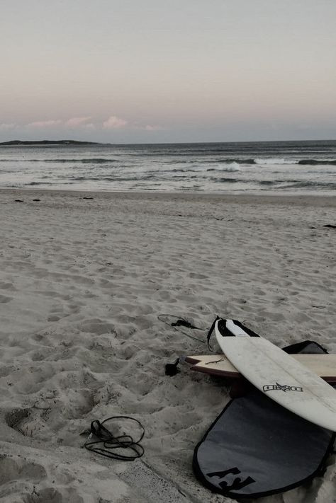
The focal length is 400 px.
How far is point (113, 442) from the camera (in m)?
2.355
